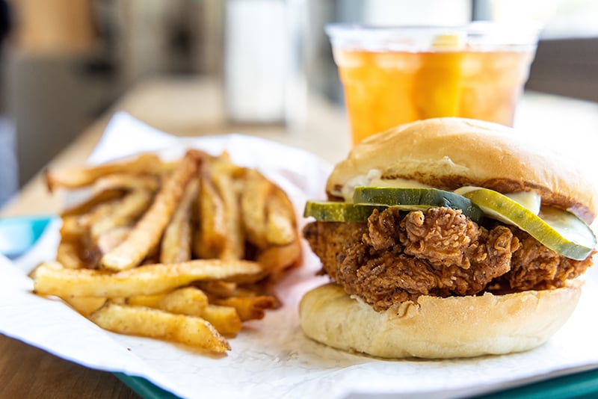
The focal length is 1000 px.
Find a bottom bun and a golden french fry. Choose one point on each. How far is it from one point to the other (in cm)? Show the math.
Bottom bun: at (438, 322), depth: about 38.1 cm
Golden french fry: at (138, 277), depth: about 41.1 cm
Difference in the image plane: about 12.0 cm
Depth difference = 41.1 - 38.1 = 3.0 cm
Distance = sqrt(difference in the image plane^2 + depth difference^2) = sqrt(12.0^2 + 3.0^2) = 12.4 cm
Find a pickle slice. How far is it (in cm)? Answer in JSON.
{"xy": [417, 199], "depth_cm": 37.8}
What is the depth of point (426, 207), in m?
0.376
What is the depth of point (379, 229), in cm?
38.1
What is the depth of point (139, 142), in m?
0.584
